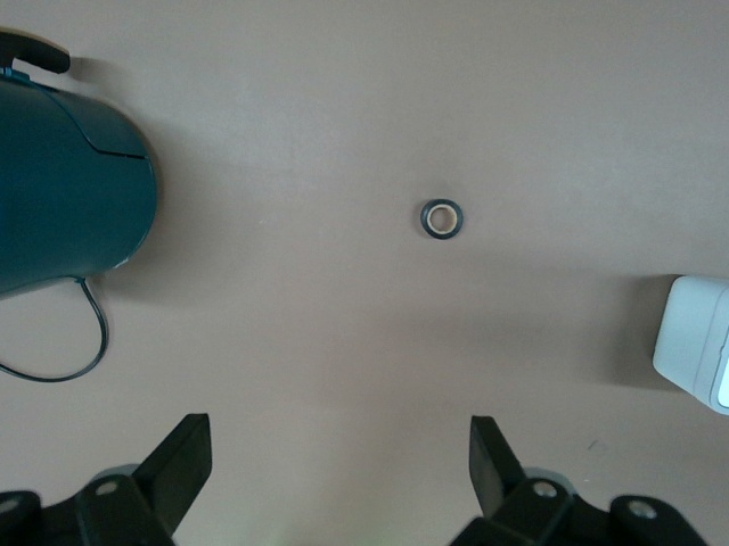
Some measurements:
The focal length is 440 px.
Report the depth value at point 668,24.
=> Approximately 53.8 cm.
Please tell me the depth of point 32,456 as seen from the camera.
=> It's 65.7 cm away.
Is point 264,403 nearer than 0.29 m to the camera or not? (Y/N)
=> N
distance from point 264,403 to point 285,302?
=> The distance is about 15.5 cm.
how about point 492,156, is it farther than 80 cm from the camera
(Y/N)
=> N
